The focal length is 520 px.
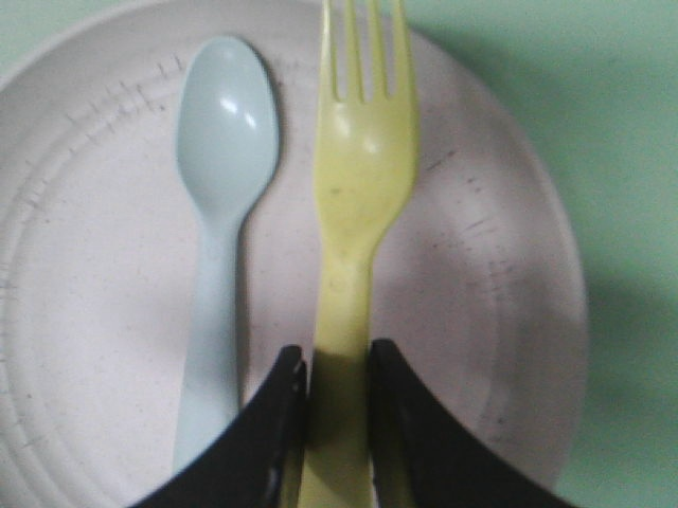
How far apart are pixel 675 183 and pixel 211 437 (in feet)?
0.55

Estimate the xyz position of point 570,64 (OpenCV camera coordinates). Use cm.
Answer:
(7.6, -5.8, 17.0)

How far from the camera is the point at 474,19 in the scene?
0.555 feet

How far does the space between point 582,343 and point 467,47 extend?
0.320 ft

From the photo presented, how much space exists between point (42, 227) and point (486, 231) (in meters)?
0.14

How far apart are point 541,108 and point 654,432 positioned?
0.11 meters

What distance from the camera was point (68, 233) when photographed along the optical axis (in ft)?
0.56

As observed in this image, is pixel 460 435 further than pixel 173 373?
No

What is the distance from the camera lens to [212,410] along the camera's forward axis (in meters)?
0.16

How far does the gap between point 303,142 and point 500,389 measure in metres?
0.10

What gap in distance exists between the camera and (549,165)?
0.17m

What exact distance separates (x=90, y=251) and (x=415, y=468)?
13.9 cm

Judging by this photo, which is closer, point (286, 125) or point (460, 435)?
point (460, 435)

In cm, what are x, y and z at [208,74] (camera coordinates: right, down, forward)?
(-3.9, -5.1, 16.0)

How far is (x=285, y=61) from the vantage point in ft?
0.53

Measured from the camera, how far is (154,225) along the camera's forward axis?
170mm

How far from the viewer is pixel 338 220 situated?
0.381 feet

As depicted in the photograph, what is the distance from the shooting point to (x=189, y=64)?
160mm

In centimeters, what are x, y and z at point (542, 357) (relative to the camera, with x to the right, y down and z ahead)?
(6.0, 3.4, 15.2)

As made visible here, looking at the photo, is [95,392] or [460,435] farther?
[95,392]

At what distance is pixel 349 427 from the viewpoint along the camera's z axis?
4.12 inches
